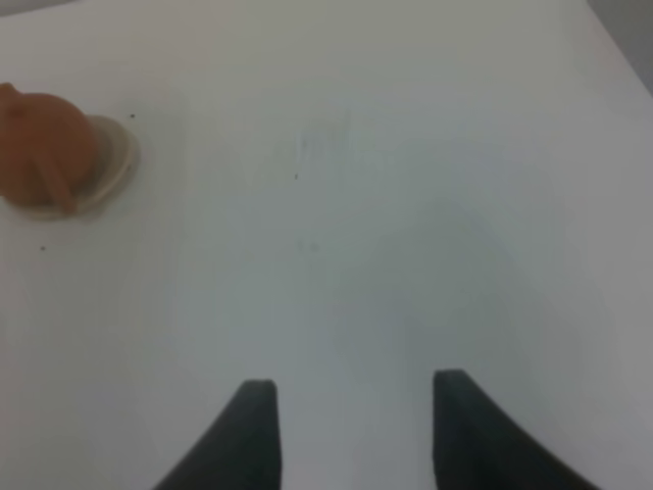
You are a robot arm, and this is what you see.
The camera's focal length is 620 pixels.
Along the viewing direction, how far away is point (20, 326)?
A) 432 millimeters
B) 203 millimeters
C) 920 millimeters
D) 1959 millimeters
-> A)
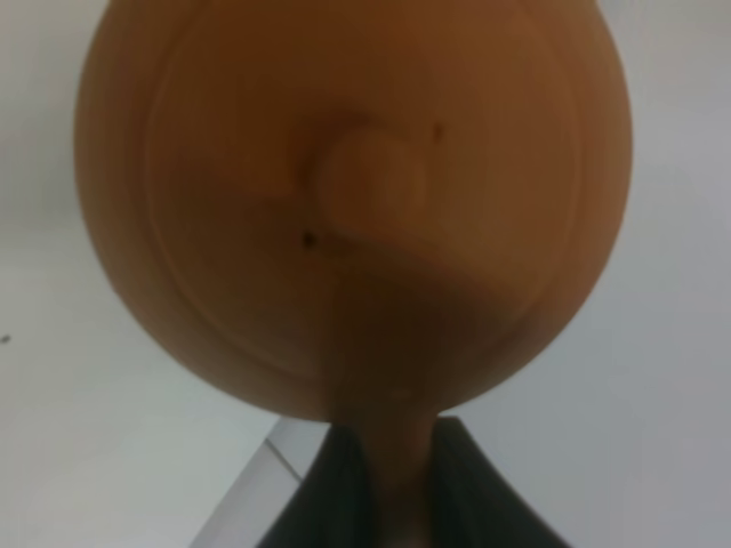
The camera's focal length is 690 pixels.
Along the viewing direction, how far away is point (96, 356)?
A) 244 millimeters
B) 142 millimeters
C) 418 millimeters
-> A)
